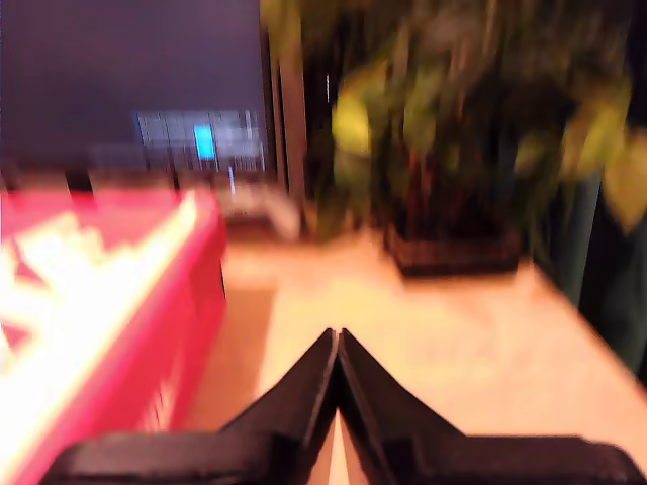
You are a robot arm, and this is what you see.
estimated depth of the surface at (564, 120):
38 centimeters.
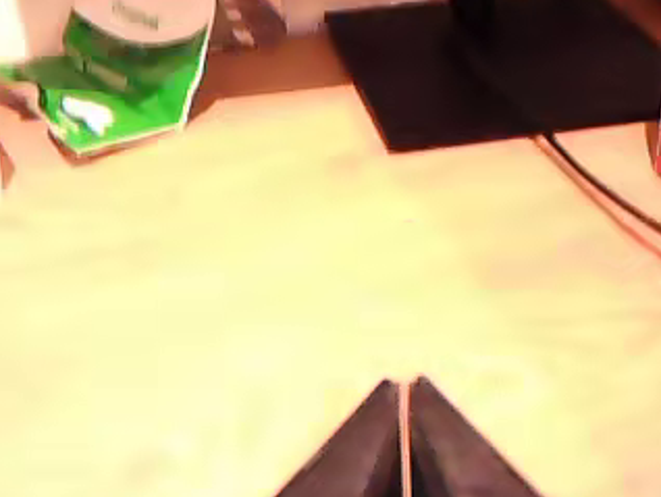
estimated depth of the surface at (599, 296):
36 centimeters.
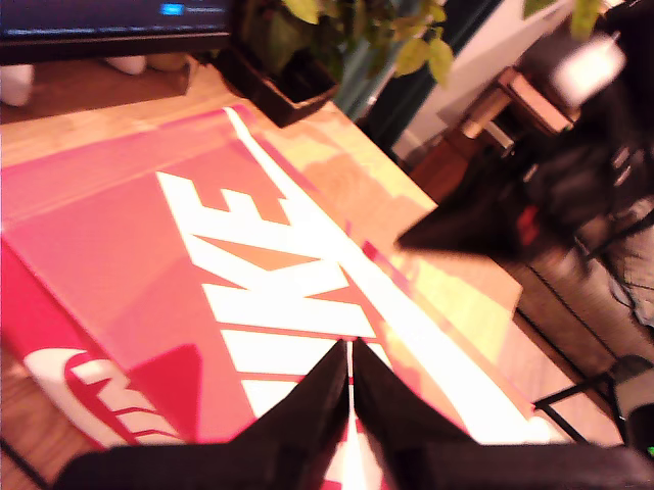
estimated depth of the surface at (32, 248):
23 centimeters.
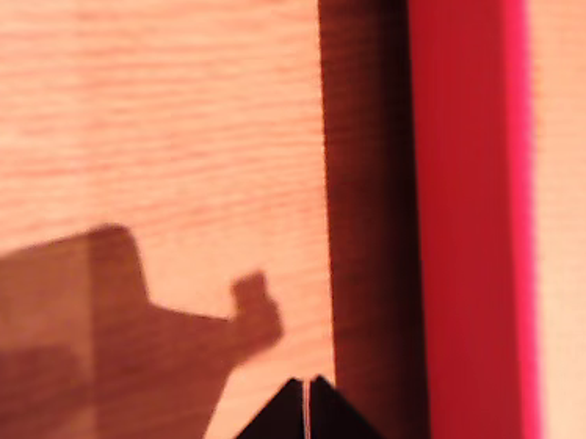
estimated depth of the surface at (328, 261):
19 centimeters.
